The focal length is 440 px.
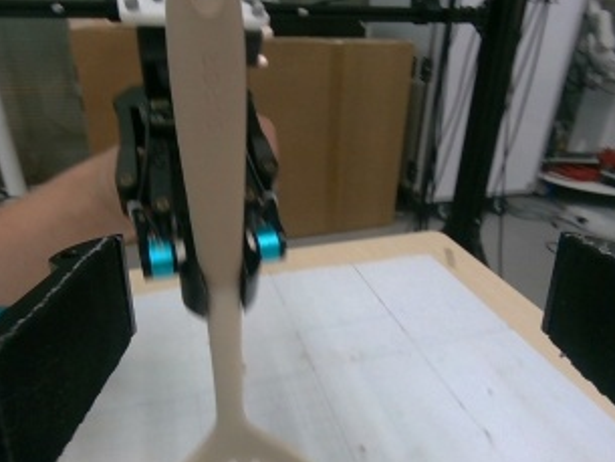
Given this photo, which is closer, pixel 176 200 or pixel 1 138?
pixel 176 200

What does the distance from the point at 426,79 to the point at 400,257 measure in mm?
1633

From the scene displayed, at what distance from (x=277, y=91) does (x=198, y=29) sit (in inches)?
69.52

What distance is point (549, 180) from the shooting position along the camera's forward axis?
2648 millimetres

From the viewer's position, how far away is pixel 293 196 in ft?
6.677

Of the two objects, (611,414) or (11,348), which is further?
(611,414)

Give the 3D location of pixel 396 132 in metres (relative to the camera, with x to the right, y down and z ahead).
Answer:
(0.414, -0.464, 2.075)

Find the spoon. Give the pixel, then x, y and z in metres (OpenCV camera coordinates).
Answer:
[210,192], at (-0.035, -0.014, 0.155)

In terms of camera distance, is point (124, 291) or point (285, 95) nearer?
point (124, 291)

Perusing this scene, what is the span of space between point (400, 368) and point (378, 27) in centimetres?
213.1

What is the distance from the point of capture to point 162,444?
0.386m

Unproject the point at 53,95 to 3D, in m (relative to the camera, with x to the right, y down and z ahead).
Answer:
(-1.476, -0.786, 2.470)

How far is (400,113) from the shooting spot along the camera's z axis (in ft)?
6.703

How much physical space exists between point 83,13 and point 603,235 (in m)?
2.440

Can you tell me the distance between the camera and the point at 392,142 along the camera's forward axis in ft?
6.860

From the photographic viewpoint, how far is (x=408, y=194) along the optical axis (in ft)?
7.785

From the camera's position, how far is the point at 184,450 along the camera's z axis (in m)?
0.381

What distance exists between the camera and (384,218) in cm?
226.1
